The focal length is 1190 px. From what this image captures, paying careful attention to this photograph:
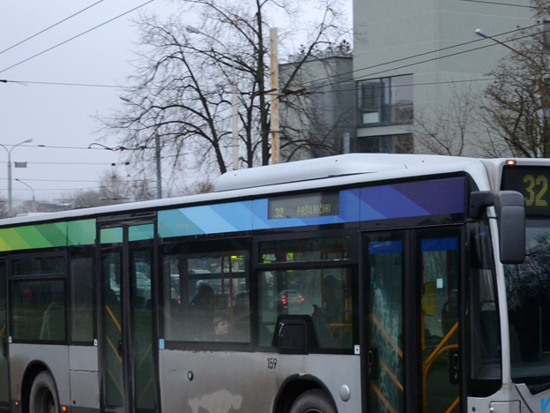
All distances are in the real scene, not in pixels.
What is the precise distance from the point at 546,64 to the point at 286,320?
23887 millimetres

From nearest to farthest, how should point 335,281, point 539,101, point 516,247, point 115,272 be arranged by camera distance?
point 516,247 < point 335,281 < point 115,272 < point 539,101

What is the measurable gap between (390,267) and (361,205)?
730 mm

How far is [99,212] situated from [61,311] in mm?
1610

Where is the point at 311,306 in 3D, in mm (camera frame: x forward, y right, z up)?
(11076, 340, -932)

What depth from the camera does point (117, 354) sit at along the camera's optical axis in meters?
14.3

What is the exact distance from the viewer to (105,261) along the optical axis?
48.1ft

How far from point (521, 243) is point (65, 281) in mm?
8137

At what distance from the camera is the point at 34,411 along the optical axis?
16.3 m

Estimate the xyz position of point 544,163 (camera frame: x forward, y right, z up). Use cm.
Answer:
(965, 221, 35)

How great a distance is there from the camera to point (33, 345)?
1630cm

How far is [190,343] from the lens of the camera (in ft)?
42.3

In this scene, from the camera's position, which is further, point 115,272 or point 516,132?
point 516,132

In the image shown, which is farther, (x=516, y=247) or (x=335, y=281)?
(x=335, y=281)

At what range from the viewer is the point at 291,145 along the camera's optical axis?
42.8 metres

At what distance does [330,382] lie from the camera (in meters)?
10.7

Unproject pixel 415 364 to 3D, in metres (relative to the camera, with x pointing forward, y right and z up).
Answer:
(9.82, 1.17, -1.31)

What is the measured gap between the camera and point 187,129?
42513mm

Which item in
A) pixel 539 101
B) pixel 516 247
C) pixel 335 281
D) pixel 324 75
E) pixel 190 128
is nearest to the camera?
pixel 516 247

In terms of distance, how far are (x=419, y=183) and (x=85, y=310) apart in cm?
638

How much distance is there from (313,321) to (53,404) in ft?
20.0

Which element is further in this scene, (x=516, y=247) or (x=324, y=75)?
(x=324, y=75)

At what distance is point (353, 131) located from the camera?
5991cm
